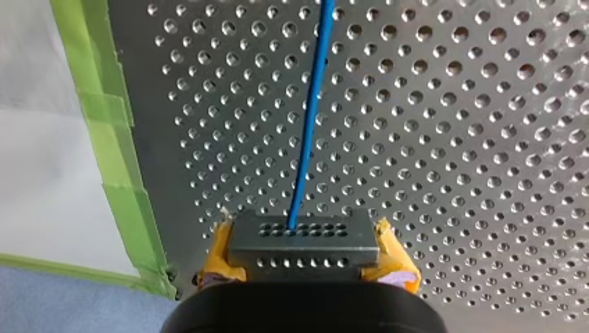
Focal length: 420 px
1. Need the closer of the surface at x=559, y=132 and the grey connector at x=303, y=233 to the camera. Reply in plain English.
Pretty sure it's the grey connector at x=303, y=233.
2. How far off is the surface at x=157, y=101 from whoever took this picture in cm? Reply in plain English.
Around 31.2 centimeters.
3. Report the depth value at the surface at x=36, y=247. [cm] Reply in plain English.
Approximately 46.7 centimeters.
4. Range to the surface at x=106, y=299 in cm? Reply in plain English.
Approximately 51.2 centimeters.
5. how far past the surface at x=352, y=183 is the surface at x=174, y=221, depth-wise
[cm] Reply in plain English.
It's 6.7 centimeters deeper.
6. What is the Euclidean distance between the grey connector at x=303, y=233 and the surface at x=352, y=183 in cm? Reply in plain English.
20.4 centimeters
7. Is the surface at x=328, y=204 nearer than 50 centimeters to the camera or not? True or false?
True.
